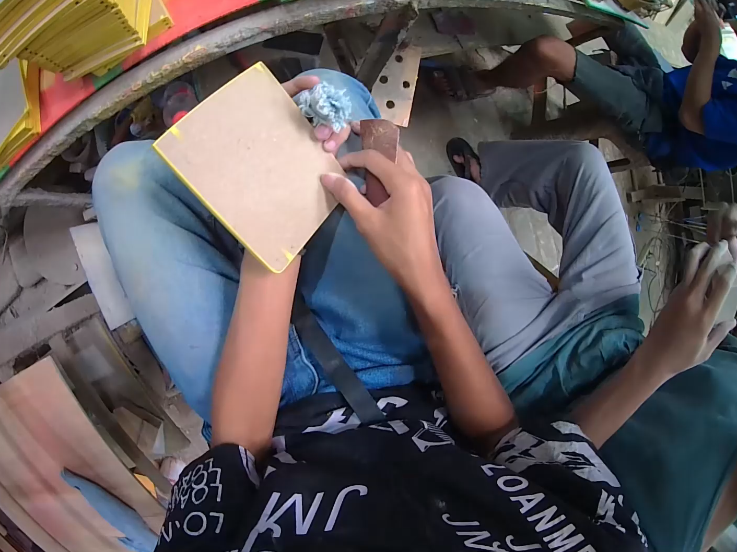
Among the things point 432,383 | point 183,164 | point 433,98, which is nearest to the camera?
point 183,164

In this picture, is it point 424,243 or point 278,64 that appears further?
point 278,64

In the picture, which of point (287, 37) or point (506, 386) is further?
point (287, 37)

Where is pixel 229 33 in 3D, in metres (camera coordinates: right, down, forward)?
(-0.149, -0.285, 0.267)

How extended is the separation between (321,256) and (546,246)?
44.42 inches

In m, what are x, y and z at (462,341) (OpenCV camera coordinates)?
(0.088, 0.060, 0.286)

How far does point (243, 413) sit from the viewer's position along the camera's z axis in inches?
10.58

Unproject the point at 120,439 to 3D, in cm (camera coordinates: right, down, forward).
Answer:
(-44.8, 30.8, 40.3)

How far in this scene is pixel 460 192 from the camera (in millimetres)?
471

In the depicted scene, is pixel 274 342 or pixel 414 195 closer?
pixel 414 195

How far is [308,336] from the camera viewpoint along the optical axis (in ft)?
1.13

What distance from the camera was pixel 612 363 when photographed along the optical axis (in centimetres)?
40.2

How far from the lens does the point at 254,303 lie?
0.26m

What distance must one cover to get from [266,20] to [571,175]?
601 millimetres

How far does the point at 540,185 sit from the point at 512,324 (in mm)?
381

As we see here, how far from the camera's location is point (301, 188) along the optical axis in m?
0.25

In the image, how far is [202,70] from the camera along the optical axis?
48.0 cm

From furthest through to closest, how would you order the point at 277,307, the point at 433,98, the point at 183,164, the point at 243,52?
the point at 433,98 → the point at 243,52 → the point at 277,307 → the point at 183,164

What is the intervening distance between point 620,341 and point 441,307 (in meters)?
0.42

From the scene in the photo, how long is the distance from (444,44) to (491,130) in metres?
0.49

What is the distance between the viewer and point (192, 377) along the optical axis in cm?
28.9

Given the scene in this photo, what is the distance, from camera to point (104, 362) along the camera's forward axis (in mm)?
489

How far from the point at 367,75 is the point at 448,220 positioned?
12.93 inches
